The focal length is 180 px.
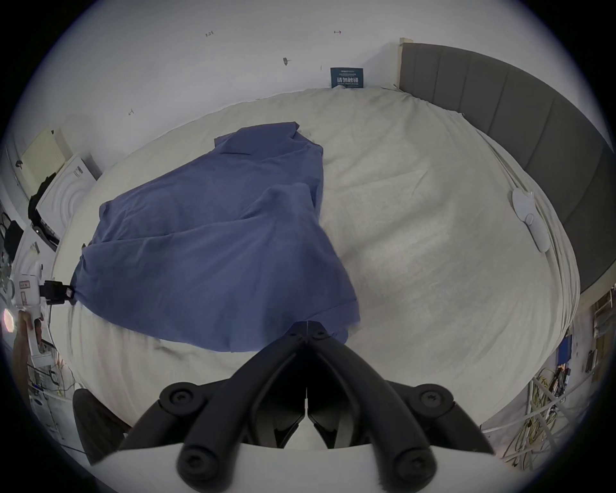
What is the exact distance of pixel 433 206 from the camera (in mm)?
207

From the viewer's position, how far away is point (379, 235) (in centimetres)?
19.4

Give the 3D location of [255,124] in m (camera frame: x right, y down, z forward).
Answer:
(-0.142, -0.327, 0.405)

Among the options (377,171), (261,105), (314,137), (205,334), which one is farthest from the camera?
(261,105)

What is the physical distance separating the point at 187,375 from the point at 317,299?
166mm

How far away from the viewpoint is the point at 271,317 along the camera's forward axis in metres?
0.154

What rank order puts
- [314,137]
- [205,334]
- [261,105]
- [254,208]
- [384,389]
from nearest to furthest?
[384,389], [205,334], [254,208], [314,137], [261,105]

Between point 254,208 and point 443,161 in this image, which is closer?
point 254,208

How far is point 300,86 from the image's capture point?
2.318ft

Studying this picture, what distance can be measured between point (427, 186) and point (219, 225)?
0.962 ft

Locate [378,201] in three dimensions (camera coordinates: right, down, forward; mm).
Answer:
(90, -58, 219)

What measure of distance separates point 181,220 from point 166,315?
0.473 ft

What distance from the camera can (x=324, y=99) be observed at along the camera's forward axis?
491 millimetres

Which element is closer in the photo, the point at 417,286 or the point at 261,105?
the point at 417,286

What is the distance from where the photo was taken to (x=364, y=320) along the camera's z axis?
0.497 ft

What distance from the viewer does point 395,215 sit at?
206mm

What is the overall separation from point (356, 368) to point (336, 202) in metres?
0.195

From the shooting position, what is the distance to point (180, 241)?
0.655 feet

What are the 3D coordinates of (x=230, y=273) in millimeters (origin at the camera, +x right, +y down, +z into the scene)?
(-81, 28, 179)

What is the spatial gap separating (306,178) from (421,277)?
0.192 meters

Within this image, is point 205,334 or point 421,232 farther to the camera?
point 421,232

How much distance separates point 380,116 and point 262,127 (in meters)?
0.305

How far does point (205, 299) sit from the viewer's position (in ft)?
0.553
